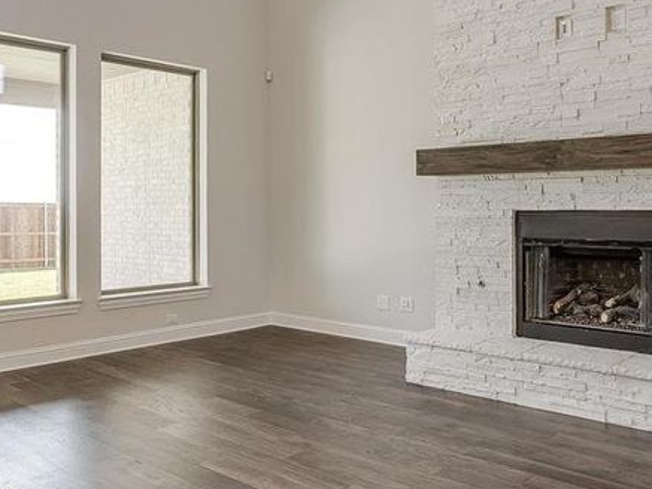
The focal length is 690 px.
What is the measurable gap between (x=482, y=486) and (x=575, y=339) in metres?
1.84

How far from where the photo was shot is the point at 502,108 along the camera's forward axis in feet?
15.7

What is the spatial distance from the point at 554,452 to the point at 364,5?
4148mm

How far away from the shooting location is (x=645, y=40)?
14.0 ft

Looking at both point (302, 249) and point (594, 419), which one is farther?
point (302, 249)

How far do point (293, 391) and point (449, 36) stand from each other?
106 inches

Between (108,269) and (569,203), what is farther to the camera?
(108,269)

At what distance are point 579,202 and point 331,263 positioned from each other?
2.47 meters

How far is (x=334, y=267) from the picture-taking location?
20.9ft

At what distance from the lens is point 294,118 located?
6643 mm

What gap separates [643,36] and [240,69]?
3.54m

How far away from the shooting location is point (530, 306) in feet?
15.5

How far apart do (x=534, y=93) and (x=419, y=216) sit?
4.93 feet

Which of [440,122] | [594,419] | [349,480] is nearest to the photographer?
[349,480]

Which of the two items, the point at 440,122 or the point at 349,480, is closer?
the point at 349,480

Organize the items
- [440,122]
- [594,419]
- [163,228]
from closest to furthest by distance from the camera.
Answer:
[594,419] < [440,122] < [163,228]

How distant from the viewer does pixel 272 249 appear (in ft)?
22.5

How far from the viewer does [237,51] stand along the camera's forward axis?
6518mm

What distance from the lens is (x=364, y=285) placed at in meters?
6.17

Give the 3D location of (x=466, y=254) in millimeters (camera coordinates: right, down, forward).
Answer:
(939, 66, 4917)

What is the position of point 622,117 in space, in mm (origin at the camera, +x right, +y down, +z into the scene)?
(1721, -756, 4339)

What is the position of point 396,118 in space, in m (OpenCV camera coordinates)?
(0.56, -1.07, 5.93)

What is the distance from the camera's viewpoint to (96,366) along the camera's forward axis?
4.89 m
